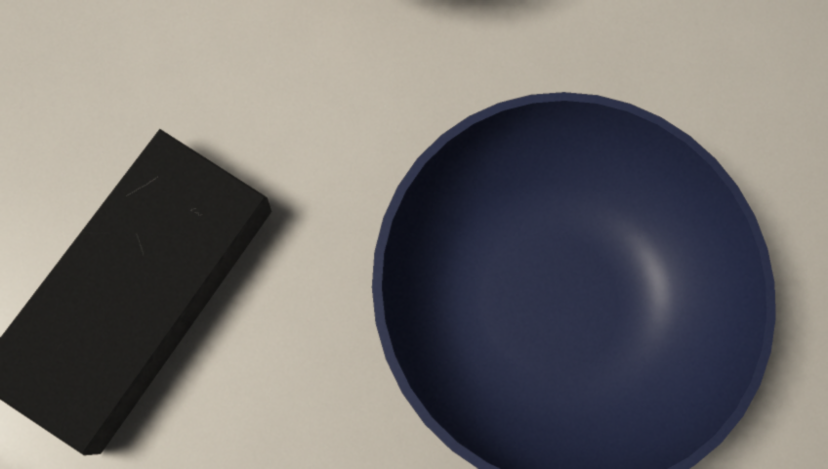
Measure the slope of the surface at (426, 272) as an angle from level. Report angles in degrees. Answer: 42
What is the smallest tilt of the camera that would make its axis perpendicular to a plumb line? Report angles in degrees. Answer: 76
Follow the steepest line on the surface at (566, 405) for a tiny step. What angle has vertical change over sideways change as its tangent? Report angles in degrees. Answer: 32
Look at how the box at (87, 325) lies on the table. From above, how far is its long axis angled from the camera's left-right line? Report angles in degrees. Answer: 58
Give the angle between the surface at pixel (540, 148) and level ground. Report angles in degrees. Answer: 53
